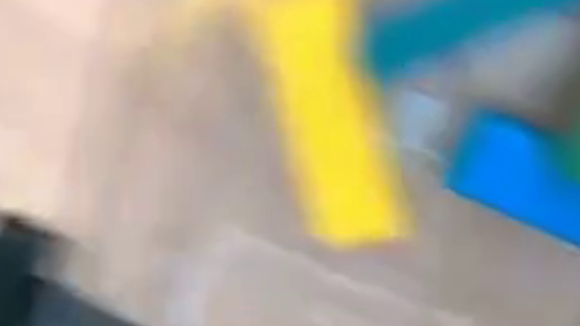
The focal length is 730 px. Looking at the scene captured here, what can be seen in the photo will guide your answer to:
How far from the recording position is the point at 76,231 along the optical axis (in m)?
0.261

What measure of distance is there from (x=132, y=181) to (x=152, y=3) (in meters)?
0.061

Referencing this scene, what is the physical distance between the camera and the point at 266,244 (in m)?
0.250

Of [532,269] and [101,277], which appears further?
[101,277]

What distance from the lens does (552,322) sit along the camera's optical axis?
9.57 inches

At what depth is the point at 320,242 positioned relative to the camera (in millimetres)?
246

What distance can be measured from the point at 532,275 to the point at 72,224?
161 millimetres

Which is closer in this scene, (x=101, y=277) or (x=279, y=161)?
(x=279, y=161)

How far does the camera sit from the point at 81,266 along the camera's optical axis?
0.879 ft

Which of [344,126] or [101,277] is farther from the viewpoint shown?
[101,277]

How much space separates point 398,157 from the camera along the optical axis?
228mm

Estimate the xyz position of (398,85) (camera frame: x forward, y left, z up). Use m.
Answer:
(0.218, -0.033, 0.023)

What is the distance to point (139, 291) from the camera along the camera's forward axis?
0.879 ft

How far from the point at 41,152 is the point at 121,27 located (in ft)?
0.181

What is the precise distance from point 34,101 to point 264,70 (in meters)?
0.078

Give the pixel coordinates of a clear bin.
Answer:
(476, 309)

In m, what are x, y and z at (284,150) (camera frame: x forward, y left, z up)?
(0.234, 0.001, 0.003)

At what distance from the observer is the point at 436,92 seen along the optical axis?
8.52 inches
